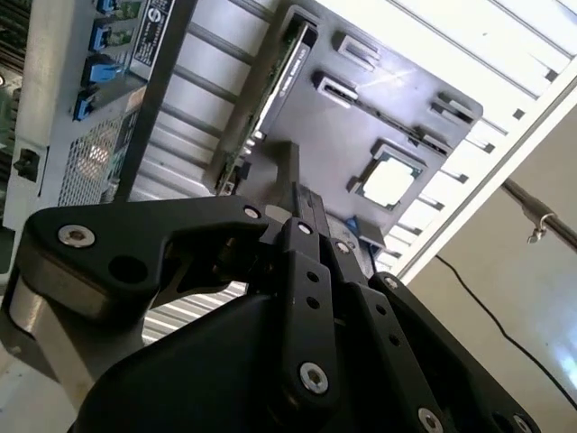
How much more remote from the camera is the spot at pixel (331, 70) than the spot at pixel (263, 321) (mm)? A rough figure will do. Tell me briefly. Around 242 mm, I think.
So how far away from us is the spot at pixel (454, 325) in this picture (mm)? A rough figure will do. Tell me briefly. The spot at pixel (454, 325) sits about 1772 mm away.
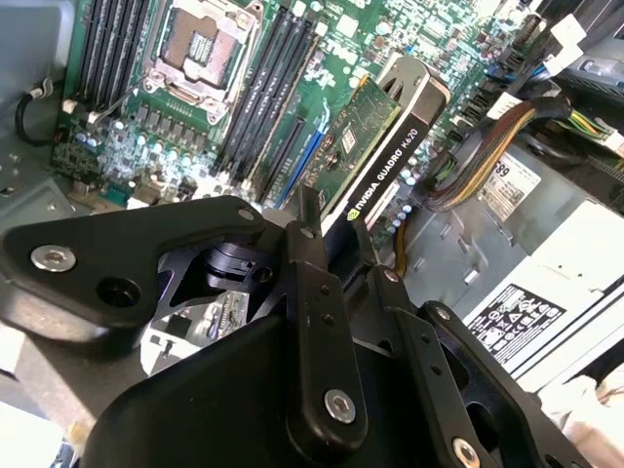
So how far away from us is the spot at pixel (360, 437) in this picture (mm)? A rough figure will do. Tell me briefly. The spot at pixel (360, 437) sits about 61 mm away.
